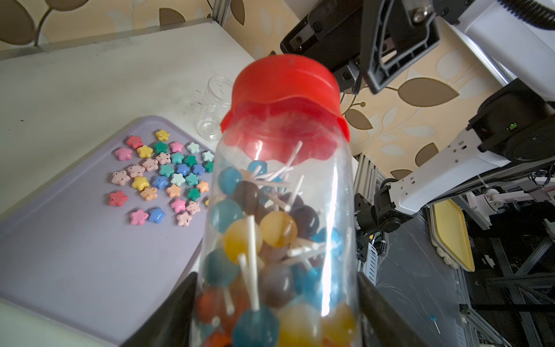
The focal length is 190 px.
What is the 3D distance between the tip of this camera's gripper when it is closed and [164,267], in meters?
0.28

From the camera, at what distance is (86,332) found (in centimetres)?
23.2

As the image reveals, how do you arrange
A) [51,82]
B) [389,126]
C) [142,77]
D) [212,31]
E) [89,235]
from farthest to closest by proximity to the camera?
[389,126] > [212,31] > [142,77] > [51,82] > [89,235]

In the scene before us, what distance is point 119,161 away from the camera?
328 mm

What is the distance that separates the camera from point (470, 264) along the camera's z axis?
28.89 inches

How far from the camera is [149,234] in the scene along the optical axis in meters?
0.30

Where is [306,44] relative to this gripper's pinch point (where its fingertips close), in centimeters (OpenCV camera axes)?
(2.8, -16.3, 8.7)

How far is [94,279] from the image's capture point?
254mm

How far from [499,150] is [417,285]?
45.7 cm

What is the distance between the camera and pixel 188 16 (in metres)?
0.61

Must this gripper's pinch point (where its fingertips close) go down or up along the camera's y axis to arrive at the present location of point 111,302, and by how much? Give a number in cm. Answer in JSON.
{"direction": "down", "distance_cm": 10.8}

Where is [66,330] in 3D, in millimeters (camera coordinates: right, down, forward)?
(-246, 173, 226)

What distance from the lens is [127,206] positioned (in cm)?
30.6

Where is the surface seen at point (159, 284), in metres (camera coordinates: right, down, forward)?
(-0.173, 0.154, 0.284)

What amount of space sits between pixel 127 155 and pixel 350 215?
0.38 metres

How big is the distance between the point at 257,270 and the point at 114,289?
1.009 feet

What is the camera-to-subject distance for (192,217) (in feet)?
1.14

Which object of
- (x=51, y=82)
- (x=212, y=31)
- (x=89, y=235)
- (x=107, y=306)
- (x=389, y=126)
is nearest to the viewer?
(x=107, y=306)

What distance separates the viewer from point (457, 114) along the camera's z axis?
581mm

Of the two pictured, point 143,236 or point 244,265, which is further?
point 143,236

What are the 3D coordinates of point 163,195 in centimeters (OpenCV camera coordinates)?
(-19.9, 3.7, 34.0)

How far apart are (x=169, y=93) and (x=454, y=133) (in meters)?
0.82

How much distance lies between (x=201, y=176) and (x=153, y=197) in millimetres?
88

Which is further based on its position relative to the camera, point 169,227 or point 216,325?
point 169,227

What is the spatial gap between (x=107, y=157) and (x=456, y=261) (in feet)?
3.55

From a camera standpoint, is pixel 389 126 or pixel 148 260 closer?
pixel 148 260

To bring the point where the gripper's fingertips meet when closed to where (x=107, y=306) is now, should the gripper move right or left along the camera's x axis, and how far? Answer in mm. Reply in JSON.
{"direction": "left", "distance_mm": 218}
